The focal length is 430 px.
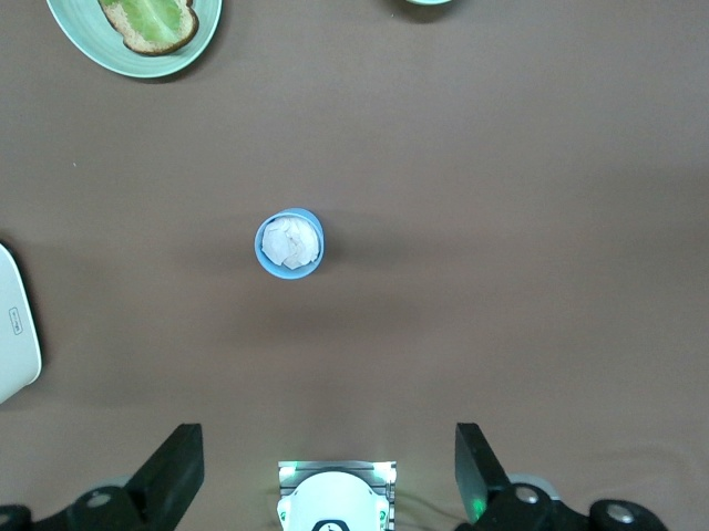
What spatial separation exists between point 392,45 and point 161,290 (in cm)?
45.5

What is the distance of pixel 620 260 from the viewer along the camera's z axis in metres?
0.615

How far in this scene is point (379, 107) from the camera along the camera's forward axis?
1.795ft

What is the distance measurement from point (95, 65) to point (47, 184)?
17.0 centimetres

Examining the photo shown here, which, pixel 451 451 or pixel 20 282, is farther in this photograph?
pixel 451 451

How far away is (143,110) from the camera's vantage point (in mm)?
542

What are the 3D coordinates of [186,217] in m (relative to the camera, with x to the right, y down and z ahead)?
(-0.234, -0.073, 0.584)

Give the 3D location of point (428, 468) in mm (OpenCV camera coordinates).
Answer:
(118, 333, 718)

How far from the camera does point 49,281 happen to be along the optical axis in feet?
1.995

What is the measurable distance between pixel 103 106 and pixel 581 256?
0.673 meters

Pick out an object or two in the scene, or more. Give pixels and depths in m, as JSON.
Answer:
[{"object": "paper-filled cup", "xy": [291, 245], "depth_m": 0.522}]

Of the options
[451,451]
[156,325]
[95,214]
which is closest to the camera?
[95,214]

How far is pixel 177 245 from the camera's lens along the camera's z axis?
596 mm

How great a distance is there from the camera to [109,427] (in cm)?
68.4

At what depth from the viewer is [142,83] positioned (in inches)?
20.97

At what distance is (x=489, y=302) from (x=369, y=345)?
18.8 cm

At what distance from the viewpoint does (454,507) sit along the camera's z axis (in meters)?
0.745

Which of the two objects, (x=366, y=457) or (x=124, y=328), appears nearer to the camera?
(x=124, y=328)
